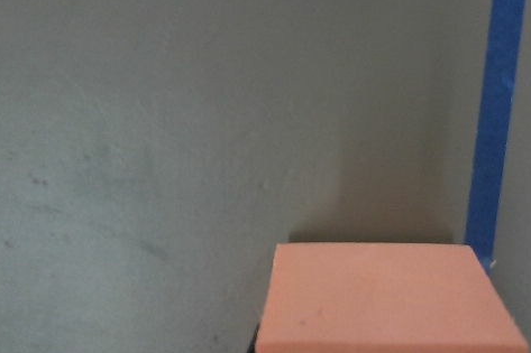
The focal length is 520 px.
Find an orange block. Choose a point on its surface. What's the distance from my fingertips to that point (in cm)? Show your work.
Where the fingertips would meet: at (376, 347), depth ≈ 16.0 cm
Orange block: at (382, 334), depth ≈ 11.6 cm
Forward = object depth - fingertip depth = 11.6 - 16.0 = -4.4 cm
Right of the fingertips ≈ -0.2 cm
Down from the fingertips ≈ -1.9 cm
Straight-line distance = √(forward² + right² + down²) = √((-4.4)² + (-0.2)² + (-1.9)²) = 4.8 cm
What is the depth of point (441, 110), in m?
0.162
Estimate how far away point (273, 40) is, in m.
0.158
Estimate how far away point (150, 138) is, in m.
0.164
